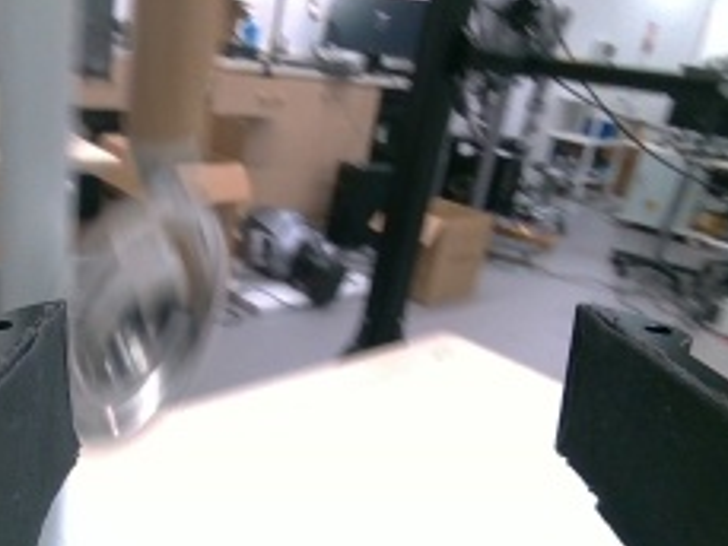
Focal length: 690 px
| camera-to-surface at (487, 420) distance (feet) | 2 |
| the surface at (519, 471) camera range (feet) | 2 |
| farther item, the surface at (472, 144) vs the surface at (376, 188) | surface at (472, 144) |
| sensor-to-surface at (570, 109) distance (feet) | 17 |
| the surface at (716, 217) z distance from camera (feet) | 13 |
